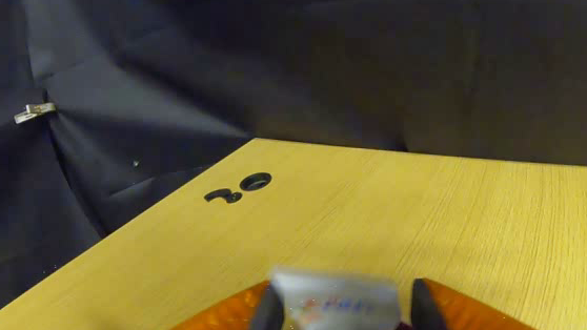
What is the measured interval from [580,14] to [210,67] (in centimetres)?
53.2

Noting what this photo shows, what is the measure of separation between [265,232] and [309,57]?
260 mm

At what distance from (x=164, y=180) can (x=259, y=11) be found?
19.90 inches

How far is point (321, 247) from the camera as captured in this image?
0.358m

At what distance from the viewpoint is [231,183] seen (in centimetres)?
52.0

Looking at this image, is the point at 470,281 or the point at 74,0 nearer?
the point at 470,281

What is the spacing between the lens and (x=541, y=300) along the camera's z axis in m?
0.207

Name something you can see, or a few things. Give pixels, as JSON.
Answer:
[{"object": "white toothpaste tube", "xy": [338, 320]}]

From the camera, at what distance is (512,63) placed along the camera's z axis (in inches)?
11.17

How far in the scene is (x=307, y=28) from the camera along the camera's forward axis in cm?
38.7

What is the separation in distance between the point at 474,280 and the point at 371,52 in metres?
0.303

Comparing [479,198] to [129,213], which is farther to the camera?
[129,213]

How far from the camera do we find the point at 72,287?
1.147 ft

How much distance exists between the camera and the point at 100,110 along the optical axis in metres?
0.673

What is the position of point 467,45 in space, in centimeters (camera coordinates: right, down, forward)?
(18.0, -14.0, 29.8)

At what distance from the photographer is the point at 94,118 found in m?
0.684

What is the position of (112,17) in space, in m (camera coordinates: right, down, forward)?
(-0.365, -0.313, 0.533)
